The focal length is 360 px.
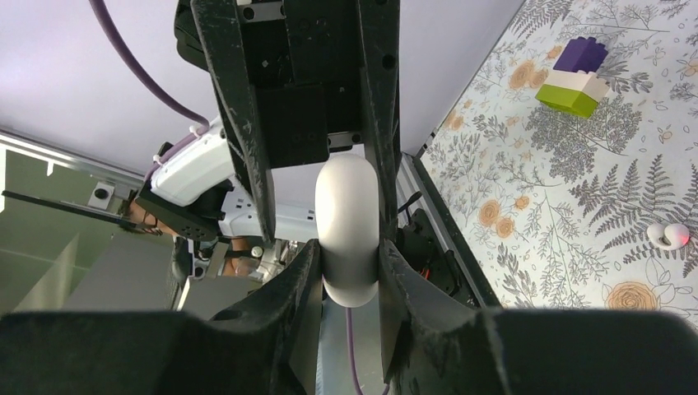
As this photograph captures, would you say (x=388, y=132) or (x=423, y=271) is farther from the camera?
(x=423, y=271)

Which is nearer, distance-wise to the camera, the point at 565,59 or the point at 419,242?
the point at 565,59

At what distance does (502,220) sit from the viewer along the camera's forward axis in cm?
47.7

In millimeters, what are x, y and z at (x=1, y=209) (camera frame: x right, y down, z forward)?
(-2951, 66, 2963)

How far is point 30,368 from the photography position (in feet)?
0.101

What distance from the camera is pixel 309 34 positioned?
192 millimetres

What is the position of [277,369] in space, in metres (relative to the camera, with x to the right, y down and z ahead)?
(-0.012, 0.027, 0.058)

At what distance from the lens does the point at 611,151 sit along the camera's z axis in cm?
37.1

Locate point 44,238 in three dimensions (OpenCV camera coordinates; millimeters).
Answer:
(-2845, 338, 3245)

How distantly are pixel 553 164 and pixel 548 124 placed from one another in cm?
6.3

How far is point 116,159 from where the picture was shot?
2.541 feet

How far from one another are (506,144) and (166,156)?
0.465 metres

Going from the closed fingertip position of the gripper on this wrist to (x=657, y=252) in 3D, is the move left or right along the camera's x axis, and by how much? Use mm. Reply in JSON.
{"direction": "right", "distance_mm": 264}

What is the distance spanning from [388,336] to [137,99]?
790 millimetres

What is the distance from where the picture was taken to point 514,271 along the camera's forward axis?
1.418 ft

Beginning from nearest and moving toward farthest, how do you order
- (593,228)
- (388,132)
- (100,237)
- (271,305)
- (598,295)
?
(271,305) < (388,132) < (598,295) < (593,228) < (100,237)

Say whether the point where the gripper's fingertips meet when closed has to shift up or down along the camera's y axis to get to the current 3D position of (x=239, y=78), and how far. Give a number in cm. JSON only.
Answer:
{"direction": "up", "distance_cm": 7.9}

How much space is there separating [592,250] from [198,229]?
479 millimetres

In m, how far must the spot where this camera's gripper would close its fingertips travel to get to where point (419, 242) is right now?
0.437

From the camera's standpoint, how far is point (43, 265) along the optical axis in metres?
3.353

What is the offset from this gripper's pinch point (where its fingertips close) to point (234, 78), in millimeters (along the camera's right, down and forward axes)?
(-57, -79, 25)

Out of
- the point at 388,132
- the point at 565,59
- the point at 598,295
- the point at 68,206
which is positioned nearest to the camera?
the point at 388,132

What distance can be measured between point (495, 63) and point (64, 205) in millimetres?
834

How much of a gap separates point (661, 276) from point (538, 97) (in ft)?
0.812

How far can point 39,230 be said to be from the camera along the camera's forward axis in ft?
10.492

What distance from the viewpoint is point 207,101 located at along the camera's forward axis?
28.54 inches
